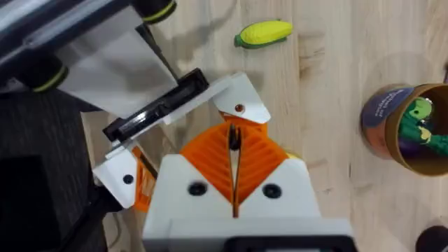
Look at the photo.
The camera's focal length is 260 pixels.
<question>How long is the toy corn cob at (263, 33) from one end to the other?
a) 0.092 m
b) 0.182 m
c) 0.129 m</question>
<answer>a) 0.092 m</answer>
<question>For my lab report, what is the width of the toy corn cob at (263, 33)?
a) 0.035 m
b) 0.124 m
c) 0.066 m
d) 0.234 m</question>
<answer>a) 0.035 m</answer>
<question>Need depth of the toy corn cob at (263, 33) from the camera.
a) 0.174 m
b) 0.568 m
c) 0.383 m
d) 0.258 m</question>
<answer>c) 0.383 m</answer>
